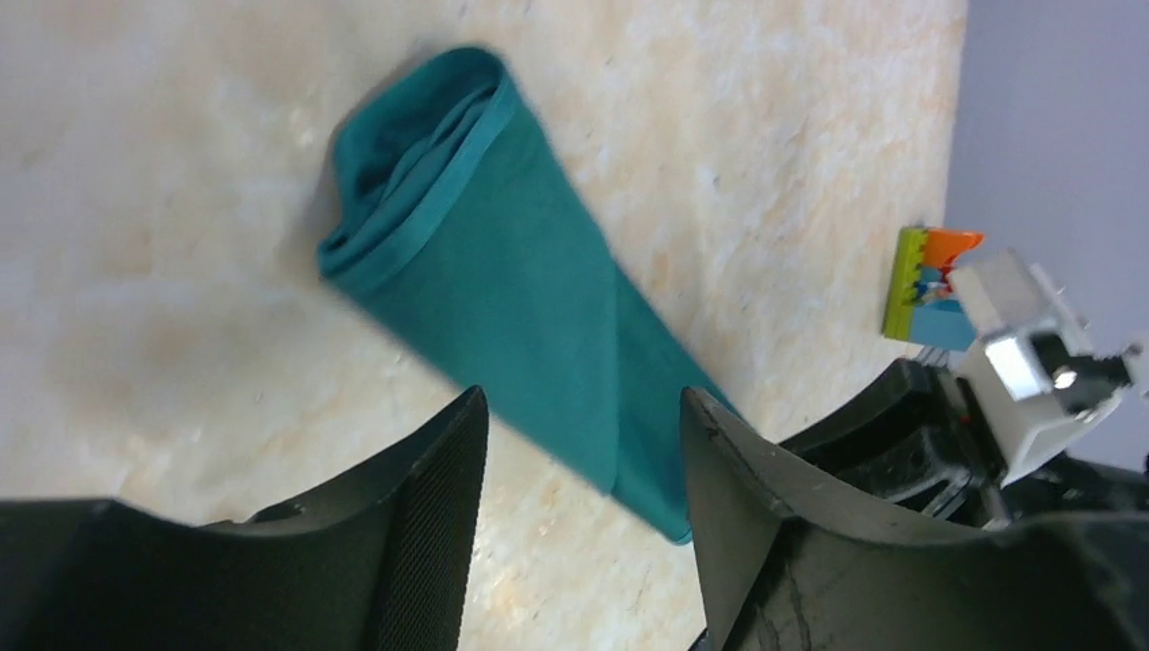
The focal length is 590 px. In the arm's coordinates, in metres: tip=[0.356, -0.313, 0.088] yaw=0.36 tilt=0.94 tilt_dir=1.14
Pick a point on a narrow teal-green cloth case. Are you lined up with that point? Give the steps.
Narrow teal-green cloth case: pixel (465, 251)
Going straight down, the gripper lands at: (454, 350)
Error right in the picture ≈ 0.003 m
Error up in the picture ≈ 0.032 m
Picture right, in the arm's axes = (cos(yaw), sin(yaw)) = (cos(0.36), sin(0.36)) = (0.936, 0.352)
Picture up, in the arm's axes = (-sin(yaw), cos(yaw)) = (-0.352, 0.936)
Move = error right * picture right + error up * picture up = 0.003 * (0.936, 0.352) + 0.032 * (-0.352, 0.936) = (-0.008, 0.031) m
Target = tip + move = (0.356, -0.313) + (-0.008, 0.031) = (0.348, -0.282) m
Distance to move = sqrt((-0.008)^2 + 0.031^2) = 0.032 m
Lined up (within 0.02 m)? 0.032 >= 0.02, so no
